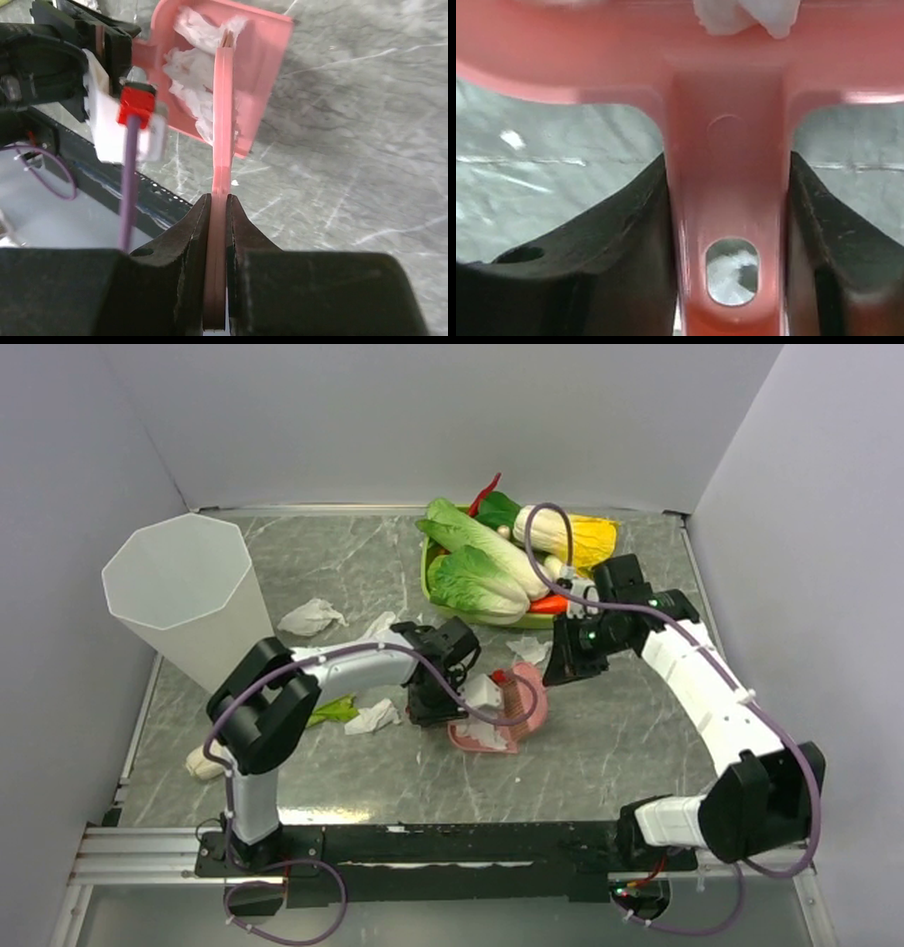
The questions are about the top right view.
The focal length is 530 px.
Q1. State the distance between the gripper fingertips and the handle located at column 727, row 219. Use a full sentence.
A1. The gap from the gripper tips to the handle located at column 727, row 219 is around 2.8cm.

